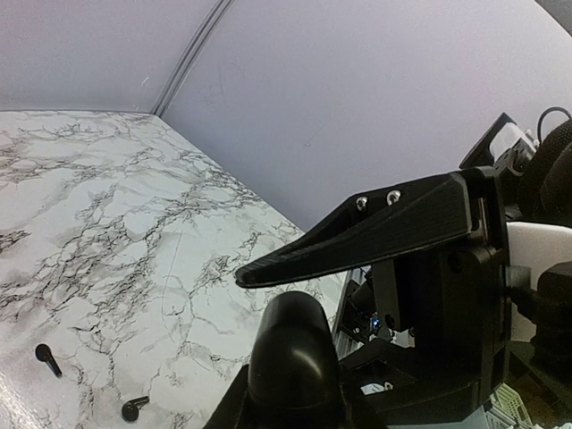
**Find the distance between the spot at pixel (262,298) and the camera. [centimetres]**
45.0 centimetres.

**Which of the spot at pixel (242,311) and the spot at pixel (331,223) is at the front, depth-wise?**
The spot at pixel (331,223).

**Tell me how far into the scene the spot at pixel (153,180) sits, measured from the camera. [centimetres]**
52.5 centimetres.

